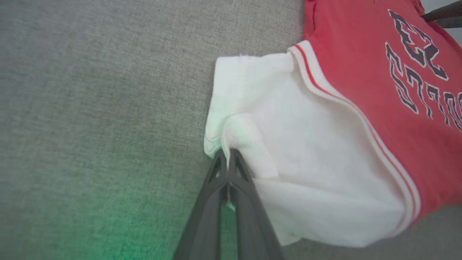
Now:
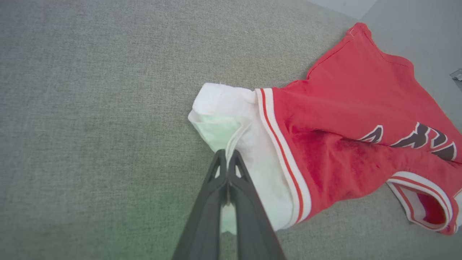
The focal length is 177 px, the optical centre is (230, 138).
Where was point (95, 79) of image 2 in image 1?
out of view
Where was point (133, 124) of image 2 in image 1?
[210, 60]
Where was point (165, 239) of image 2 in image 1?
[228, 218]
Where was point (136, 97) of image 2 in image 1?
[219, 28]
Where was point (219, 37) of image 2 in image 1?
out of view
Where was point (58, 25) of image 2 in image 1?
out of view
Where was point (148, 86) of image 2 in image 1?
[233, 18]
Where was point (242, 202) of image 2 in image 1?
on the gripper
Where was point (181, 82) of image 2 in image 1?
[272, 25]
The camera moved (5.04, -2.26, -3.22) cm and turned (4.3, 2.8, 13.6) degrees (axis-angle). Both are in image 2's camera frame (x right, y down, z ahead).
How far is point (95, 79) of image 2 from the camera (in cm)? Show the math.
Same point in image 1: out of view, so can't triangulate
Depth by eye ≈ 14.2 cm
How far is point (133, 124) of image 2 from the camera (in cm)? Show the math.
Same point in image 1: (210, 60)
Lens distortion: small
With the camera's turn undone = (210, 60) rotated by (-4.3, -2.8, -13.6) degrees = (186, 82)
Shift in x = 186 − 133 = 53 px
Pixels from centre = 186 − 230 = -44 px
Depth = (focal length × move right − pixels from centre × move ahead) ÷ shift = (177 × 5.04 − (-44) × (-3.22)) ÷ 53 = (892.08 − 141.68) ÷ 53 = 750.4 ÷ 53 = 14.2 cm
